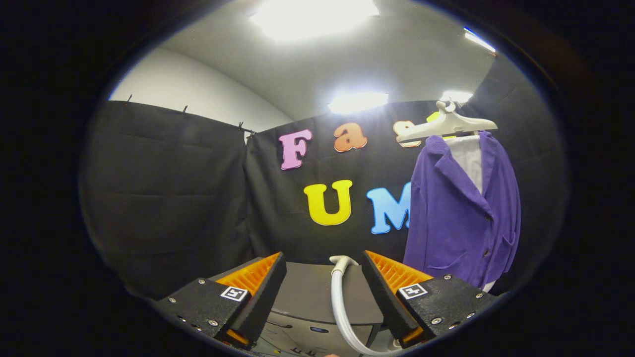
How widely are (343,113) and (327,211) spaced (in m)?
0.791

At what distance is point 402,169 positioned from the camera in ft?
2.795

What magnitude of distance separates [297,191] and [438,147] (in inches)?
34.44

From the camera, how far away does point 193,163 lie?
74.5cm

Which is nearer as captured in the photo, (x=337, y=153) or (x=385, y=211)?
(x=385, y=211)

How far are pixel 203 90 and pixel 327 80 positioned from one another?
181.3cm

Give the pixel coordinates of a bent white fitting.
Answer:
(342, 261)

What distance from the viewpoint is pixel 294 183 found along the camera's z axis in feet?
3.511

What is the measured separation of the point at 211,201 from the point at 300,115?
2991 millimetres

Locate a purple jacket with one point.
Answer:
(463, 218)

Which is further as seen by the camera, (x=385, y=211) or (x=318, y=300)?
(x=385, y=211)

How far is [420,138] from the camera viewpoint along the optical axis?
37.9 centimetres

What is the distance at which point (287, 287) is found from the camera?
357 mm

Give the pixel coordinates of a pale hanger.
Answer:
[446, 126]

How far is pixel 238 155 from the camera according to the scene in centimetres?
111.8

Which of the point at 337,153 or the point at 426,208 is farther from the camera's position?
the point at 337,153

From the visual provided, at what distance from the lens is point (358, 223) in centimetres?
89.6

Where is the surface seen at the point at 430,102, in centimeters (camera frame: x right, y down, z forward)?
(84.3, -74.4, 90.0)

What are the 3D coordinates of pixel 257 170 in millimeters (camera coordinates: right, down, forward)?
(-477, -125, 1118)

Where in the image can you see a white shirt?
(469, 158)

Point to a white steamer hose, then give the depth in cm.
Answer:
(339, 302), 23.8 cm

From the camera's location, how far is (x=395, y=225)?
0.807 meters
